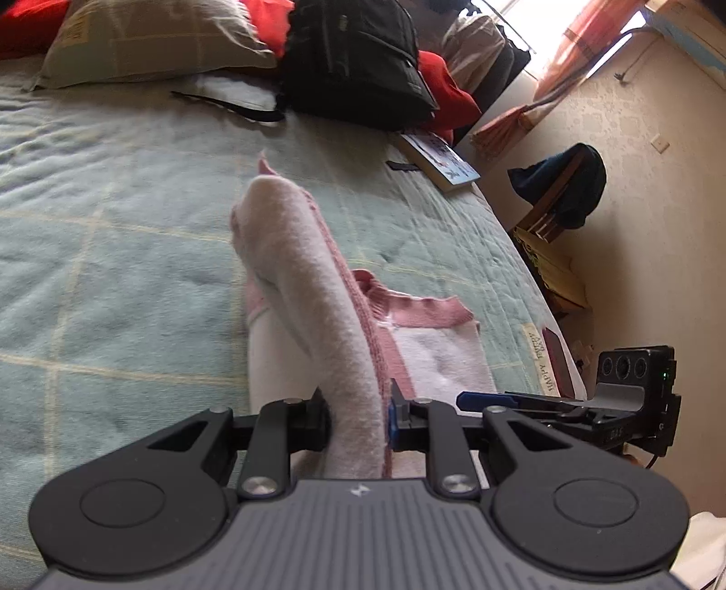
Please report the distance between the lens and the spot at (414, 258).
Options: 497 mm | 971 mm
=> 497 mm
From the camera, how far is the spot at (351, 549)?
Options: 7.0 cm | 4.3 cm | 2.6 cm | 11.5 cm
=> 4.3 cm
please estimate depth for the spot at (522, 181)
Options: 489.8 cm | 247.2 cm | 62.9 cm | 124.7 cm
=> 124.7 cm
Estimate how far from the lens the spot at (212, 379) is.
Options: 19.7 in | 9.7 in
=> 9.7 in
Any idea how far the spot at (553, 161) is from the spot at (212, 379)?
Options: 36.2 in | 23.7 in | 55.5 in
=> 55.5 in
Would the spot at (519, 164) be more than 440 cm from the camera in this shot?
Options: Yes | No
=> No
